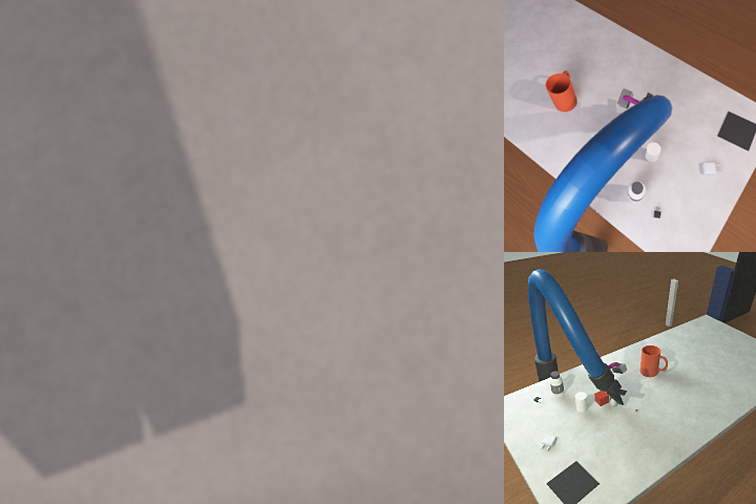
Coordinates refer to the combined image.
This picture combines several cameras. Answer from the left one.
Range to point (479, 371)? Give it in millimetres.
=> 140
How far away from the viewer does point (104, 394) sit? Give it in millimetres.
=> 131
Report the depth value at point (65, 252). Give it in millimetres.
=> 131
